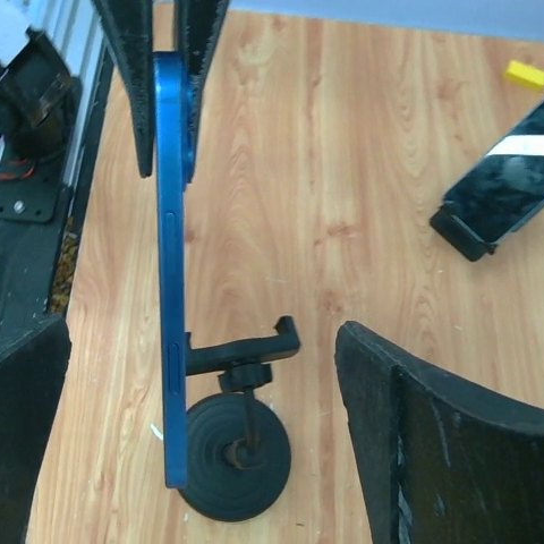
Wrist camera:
[request] Report the distance the phone stand at (x=246, y=478) lies ahead of the fingertips along the gripper's heading.
[reply] 0.053 meters.
[request] Is the phone stand at (x=246, y=478) left or right of the gripper, and by how much?
[reply] Right: 0.030 meters.
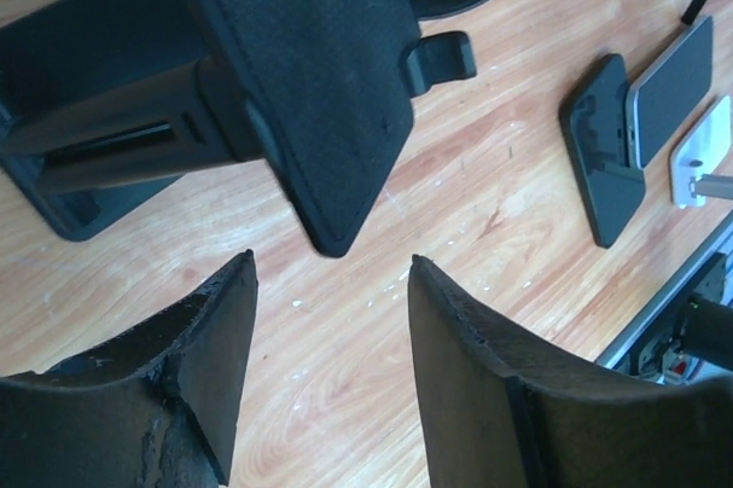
[request] Report the distance the phone at (x=670, y=88) lies ahead of the fingertips along the gripper's heading.
[reply] 0.246 meters.
[request] Is the phone at (x=670, y=88) left or right of the gripper, and by how much?
[reply] Right: 0.263 meters.
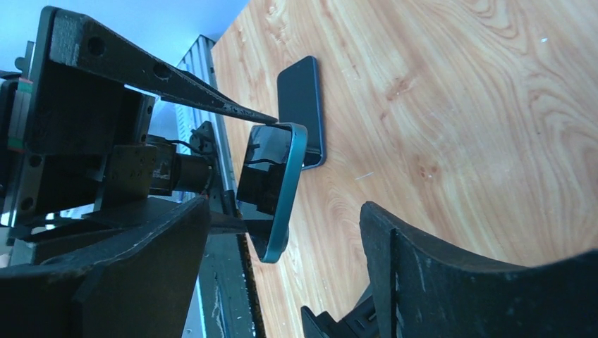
[request] Report the distance the phone at (x=277, y=144) lies ahead of the fingertips along the gripper's heading.
[reply] 0.027 meters.
[request] Is the phone at (x=277, y=144) left or right of the gripper, and by how much?
[reply] Left: 0.004 meters.
